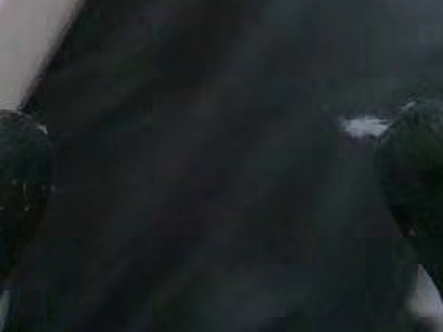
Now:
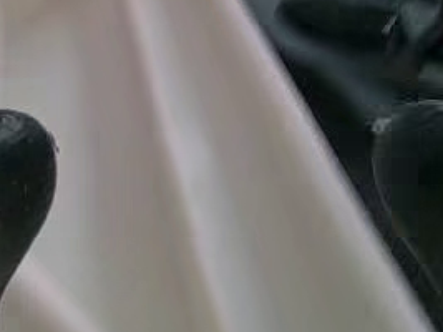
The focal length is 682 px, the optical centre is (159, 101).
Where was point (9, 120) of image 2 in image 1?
on the gripper
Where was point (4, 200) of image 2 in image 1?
on the gripper
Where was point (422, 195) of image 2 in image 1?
on the gripper
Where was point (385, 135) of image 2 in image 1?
on the gripper
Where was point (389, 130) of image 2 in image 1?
on the gripper
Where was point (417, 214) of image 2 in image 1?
on the gripper
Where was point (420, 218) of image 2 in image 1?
on the gripper
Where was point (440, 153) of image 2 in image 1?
on the gripper
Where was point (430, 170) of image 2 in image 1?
on the gripper
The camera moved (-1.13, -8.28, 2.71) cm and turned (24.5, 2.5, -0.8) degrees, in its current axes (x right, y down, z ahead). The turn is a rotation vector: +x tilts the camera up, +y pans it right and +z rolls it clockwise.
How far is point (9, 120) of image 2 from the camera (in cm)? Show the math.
Same point in image 1: it moves with the camera, so can't triangulate
Depth by eye ≈ 9.4 cm
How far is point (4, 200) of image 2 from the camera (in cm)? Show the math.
Same point in image 1: it moves with the camera, so can't triangulate
Depth by eye ≈ 8.4 cm
